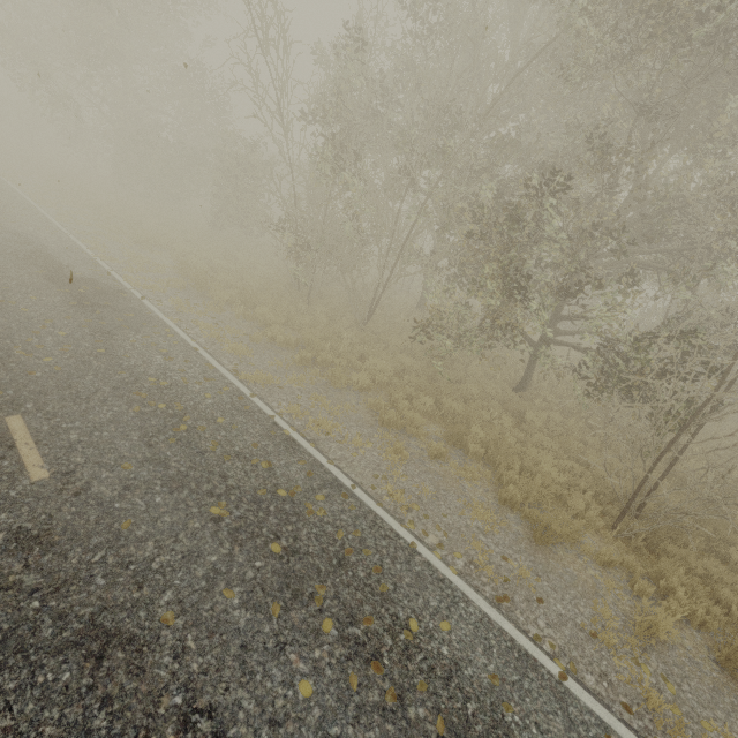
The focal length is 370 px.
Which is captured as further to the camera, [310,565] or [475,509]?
[475,509]

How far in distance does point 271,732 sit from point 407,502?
151 inches

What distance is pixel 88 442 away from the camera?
18.0ft

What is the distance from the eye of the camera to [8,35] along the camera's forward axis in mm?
18578

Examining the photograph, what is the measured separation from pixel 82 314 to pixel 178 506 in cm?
649

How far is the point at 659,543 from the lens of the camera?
7.56 m

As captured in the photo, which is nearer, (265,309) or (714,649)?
(714,649)

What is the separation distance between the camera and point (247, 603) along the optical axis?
4.15m

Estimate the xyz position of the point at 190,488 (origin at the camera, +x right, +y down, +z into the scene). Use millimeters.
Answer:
(-2556, 1712, 5293)

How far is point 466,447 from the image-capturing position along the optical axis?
28.7ft

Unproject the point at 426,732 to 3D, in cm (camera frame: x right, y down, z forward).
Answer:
(56, 355, 360)

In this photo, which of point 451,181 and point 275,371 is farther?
point 451,181

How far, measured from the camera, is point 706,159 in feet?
27.1

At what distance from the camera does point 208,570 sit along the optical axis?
14.3 feet

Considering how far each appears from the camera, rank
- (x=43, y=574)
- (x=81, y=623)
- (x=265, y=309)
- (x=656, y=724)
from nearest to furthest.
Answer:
(x=81, y=623), (x=43, y=574), (x=656, y=724), (x=265, y=309)

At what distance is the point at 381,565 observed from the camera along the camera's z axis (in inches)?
202

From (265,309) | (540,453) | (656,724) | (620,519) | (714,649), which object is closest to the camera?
(656,724)

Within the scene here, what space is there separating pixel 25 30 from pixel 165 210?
1020cm

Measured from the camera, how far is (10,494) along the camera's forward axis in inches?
176

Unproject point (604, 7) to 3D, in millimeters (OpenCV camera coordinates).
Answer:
(4711, -7221, 7371)

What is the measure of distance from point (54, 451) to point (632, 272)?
39.4 ft

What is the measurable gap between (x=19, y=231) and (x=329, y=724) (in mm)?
16505

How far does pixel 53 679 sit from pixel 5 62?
96.1 ft
